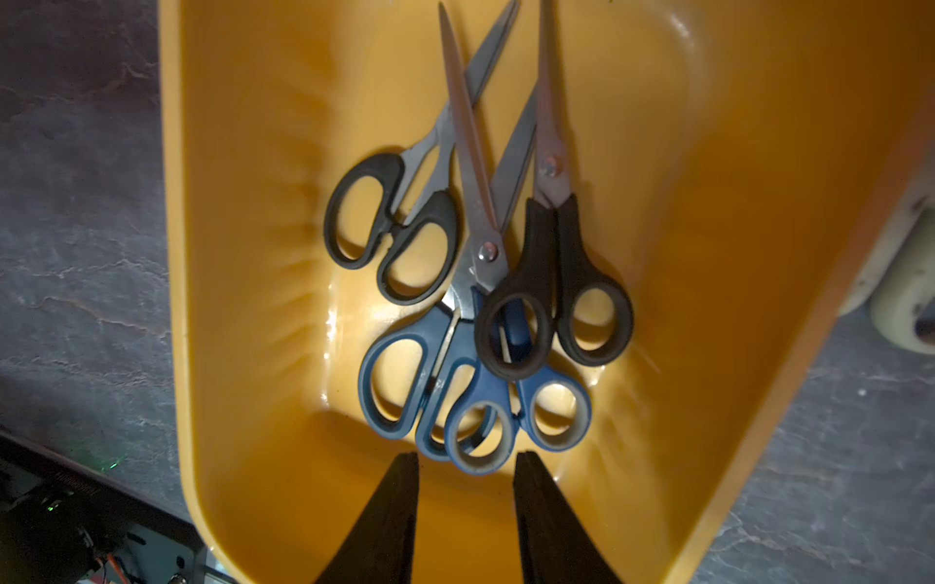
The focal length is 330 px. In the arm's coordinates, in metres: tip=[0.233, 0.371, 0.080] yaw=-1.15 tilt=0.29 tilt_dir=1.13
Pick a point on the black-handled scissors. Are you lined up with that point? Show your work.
Black-handled scissors: pixel (394, 169)
Going straight down, the gripper lands at: (485, 388)
Gap right in the picture ~ -0.041 m
Gap up in the picture ~ 0.084 m
Picture right, in the arm's axes = (cos(yaw), sin(yaw)) = (cos(-1.15), sin(-1.15)) = (0.408, -0.913)
Picture up, in the arm's axes = (-sin(yaw), cos(yaw)) = (0.913, 0.408)
Move = gap right * picture right + gap up * picture up = -0.041 * (0.408, -0.913) + 0.084 * (0.913, 0.408) = (0.060, 0.072) m
Goal = tip + move = (0.233, 0.371) + (0.060, 0.072) = (0.293, 0.443) m
Length of the move = sqrt(0.060**2 + 0.072**2) = 0.094 m
Lined up (within 0.02 m)? 0.094 >= 0.02, so no
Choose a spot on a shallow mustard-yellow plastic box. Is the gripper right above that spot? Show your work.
Shallow mustard-yellow plastic box: pixel (751, 116)
Going straight down, the gripper lands at: (485, 388)
Gap right in the picture ~ 0.076 m
Gap up in the picture ~ 0.095 m
Picture right, in the arm's axes = (cos(yaw), sin(yaw)) = (cos(-1.15), sin(-1.15)) = (0.408, -0.913)
Picture up, in the arm's axes = (-sin(yaw), cos(yaw)) = (0.913, 0.408)
Move = gap right * picture right + gap up * picture up = 0.076 * (0.408, -0.913) + 0.095 * (0.913, 0.408) = (0.118, -0.031) m
Goal = tip + move = (0.233, 0.371) + (0.118, -0.031) = (0.351, 0.340) m
Length of the move = sqrt(0.118**2 + (-0.031)**2) = 0.122 m
Lined up (within 0.02 m)? 0.122 >= 0.02, so no
